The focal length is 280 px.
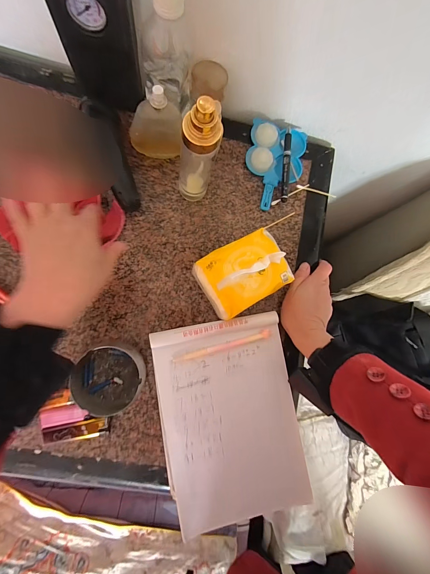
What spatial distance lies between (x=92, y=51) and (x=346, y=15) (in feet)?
1.002

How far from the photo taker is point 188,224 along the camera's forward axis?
1.383 feet

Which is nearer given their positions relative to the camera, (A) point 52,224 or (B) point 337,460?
(A) point 52,224

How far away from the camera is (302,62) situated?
38.7 cm

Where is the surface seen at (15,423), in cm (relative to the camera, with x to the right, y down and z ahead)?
(-16.9, 11.5, 23.4)

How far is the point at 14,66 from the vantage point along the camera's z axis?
0.404 meters

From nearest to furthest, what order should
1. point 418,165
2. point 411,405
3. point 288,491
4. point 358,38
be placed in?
point 411,405
point 358,38
point 288,491
point 418,165

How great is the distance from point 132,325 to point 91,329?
0.055m

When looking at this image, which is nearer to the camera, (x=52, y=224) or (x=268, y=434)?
(x=52, y=224)

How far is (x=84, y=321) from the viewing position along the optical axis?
0.385 metres

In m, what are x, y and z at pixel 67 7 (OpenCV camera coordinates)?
(-0.152, -0.288, 0.284)

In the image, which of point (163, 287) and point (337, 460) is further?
point (337, 460)

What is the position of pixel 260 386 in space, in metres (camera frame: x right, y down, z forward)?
(0.066, 0.145, 0.402)

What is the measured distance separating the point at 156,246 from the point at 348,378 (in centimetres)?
30.5

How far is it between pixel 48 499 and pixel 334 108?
91.9 cm

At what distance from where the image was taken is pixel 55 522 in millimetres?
549

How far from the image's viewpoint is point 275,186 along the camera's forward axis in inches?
17.34

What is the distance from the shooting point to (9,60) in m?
0.405

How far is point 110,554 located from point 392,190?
947 mm

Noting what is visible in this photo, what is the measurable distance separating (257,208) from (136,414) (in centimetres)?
35.4

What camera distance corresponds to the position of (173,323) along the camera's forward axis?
0.404m

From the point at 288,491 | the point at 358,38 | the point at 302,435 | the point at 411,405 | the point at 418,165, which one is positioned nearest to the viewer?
the point at 411,405

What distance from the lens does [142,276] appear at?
40.5 centimetres
